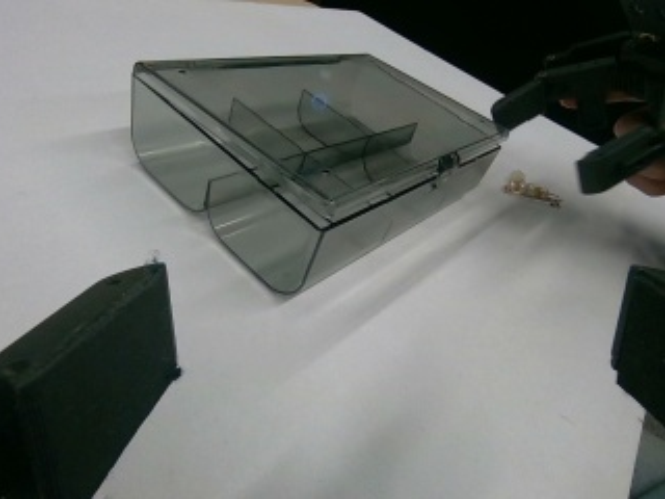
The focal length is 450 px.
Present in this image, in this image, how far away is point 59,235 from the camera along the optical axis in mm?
185

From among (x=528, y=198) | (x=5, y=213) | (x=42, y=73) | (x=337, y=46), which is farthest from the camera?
(x=337, y=46)

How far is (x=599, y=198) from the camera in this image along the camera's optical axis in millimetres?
396

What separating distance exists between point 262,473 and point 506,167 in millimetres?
328

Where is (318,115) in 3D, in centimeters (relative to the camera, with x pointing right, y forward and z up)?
(-0.9, 32.4, 9.6)

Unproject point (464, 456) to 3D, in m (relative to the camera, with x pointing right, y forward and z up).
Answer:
(0.049, 0.164, -0.076)

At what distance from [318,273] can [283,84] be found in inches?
5.73

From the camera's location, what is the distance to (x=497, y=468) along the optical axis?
164 mm

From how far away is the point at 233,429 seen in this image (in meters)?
0.148

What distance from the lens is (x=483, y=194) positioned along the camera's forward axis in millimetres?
330

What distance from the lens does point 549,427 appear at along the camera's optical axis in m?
0.185

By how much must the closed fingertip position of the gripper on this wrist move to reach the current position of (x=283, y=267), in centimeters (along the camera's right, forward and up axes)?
(-3.5, 7.3, 0.0)

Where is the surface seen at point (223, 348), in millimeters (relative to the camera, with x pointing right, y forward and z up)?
(-40, 169, -36)

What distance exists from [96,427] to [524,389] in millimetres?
181

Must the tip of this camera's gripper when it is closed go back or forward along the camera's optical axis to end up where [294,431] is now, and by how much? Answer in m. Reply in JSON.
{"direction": "forward", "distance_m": 0.040}

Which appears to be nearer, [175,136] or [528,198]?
[175,136]

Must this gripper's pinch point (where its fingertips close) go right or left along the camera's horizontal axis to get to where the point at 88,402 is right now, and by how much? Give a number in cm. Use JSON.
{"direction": "left", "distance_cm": 4.9}

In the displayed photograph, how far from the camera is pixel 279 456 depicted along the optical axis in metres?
0.145

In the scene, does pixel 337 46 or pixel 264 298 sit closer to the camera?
pixel 264 298

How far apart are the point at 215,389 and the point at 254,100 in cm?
17.9

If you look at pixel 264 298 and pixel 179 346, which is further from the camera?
pixel 264 298

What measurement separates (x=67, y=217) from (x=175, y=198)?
47mm

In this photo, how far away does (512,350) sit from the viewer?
214 millimetres

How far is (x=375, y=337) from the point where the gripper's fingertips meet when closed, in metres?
0.087

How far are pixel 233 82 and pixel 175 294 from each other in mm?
131

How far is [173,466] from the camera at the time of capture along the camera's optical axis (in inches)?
5.29

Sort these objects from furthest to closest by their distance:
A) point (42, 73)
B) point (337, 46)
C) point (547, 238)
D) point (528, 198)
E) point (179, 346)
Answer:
1. point (337, 46)
2. point (528, 198)
3. point (547, 238)
4. point (42, 73)
5. point (179, 346)
